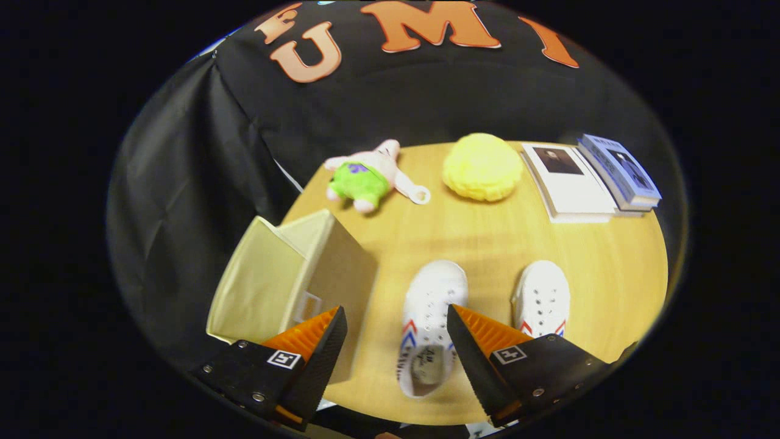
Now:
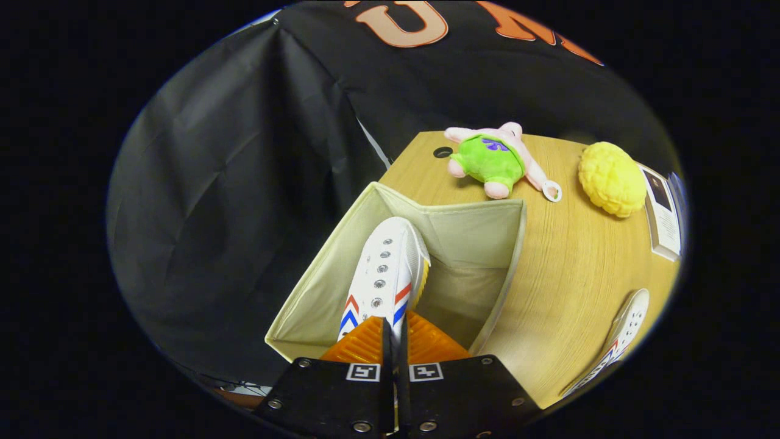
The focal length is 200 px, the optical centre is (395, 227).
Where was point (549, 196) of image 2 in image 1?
[417, 200]
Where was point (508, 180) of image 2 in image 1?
[371, 195]
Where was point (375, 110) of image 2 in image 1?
[285, 147]
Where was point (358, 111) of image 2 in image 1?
[272, 149]
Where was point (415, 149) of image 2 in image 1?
[316, 180]
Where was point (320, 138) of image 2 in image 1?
[241, 180]
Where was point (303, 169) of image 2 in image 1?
[230, 211]
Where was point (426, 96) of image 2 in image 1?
[324, 128]
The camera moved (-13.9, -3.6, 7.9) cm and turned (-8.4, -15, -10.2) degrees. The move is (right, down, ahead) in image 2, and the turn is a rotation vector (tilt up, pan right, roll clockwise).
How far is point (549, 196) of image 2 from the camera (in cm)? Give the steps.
Same point in image 1: (417, 200)
Lens distortion: too large to triangulate
Depth by eye ≈ 32.2 cm
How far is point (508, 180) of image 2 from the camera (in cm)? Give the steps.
Same point in image 1: (371, 195)
Lens distortion: too large to triangulate
Depth by eye ≈ 33.6 cm
